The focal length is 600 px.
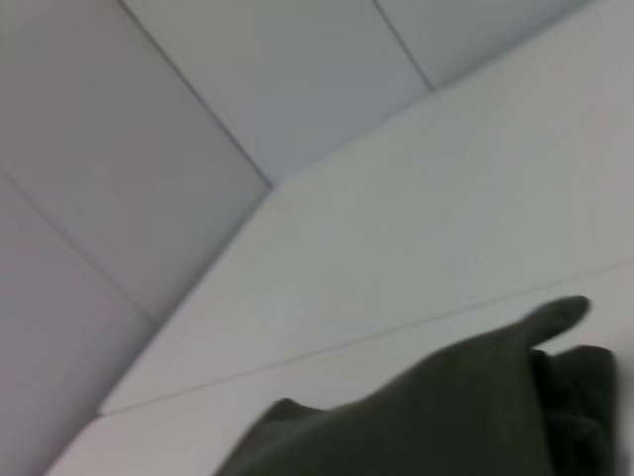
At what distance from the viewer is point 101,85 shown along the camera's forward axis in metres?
1.040

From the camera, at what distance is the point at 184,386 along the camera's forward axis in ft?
2.287

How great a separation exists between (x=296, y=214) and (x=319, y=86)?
250mm

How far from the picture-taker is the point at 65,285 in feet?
2.969

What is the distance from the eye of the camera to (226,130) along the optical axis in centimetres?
120.1

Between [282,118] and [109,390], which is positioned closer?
[109,390]

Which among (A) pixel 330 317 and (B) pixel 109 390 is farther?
(B) pixel 109 390

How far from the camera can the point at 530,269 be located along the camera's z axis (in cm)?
41.8

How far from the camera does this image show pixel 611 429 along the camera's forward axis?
27.7cm

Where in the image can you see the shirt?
[466, 417]

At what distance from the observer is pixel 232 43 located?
1073 mm

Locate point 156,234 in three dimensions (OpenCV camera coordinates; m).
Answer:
(-0.287, -0.009, 1.035)

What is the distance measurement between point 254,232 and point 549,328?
77.6 cm

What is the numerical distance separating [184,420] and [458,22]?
26.49 inches

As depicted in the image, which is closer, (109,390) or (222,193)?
(109,390)

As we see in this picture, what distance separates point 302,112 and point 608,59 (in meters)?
0.587

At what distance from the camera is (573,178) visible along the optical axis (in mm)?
479

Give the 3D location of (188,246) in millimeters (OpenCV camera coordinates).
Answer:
(-240, 12, 1074)
